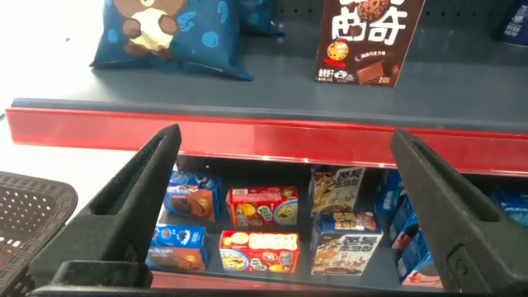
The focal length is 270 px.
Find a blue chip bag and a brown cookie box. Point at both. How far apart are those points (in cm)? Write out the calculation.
Blue chip bag: at (171, 35), depth ~ 27.1 cm
Brown cookie box: at (367, 25), depth ~ 25.8 cm
Gap across the image ~ 19.2 cm
Depth gap = 27.1 - 25.8 = 1.3 cm
Distance = sqrt(gap across the image**2 + depth gap**2) = sqrt(19.2**2 + 1.3**2) = 19.2 cm
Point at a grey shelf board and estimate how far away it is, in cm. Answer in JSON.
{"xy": [459, 91], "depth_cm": 29.9}
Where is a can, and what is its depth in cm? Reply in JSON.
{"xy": [514, 25], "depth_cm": 37.8}
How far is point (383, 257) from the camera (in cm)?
55.7
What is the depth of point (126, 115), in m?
0.269
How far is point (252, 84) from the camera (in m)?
0.301
